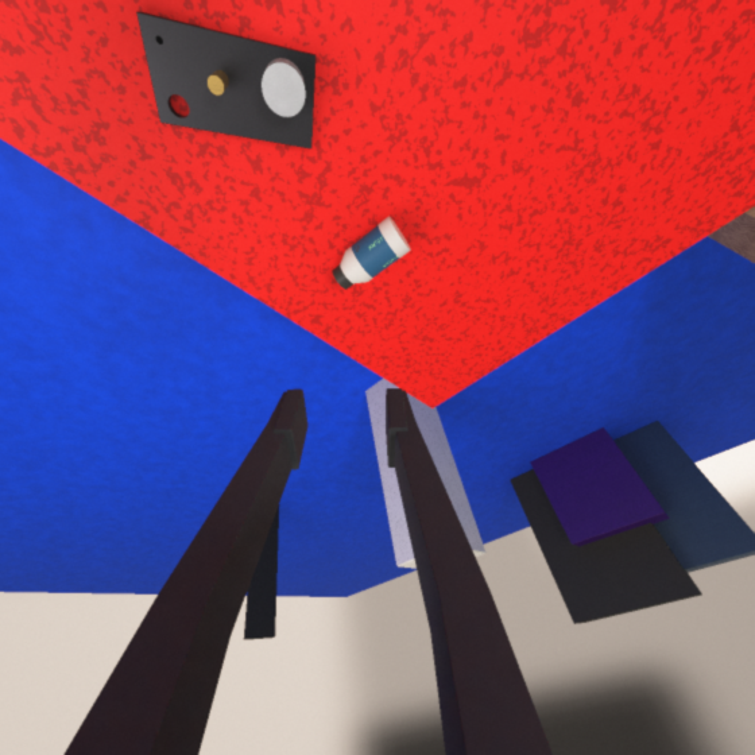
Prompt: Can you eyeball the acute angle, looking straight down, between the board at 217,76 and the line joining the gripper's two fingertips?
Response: 11°

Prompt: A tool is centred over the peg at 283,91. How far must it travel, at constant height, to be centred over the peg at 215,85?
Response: 0.05 metres

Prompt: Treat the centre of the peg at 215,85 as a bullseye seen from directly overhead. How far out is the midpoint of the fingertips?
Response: 0.10 metres

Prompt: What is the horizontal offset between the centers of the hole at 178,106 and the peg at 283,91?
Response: 0.09 metres

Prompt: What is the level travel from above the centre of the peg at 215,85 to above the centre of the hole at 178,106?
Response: 0.04 metres

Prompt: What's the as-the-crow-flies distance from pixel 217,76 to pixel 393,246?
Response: 0.21 metres

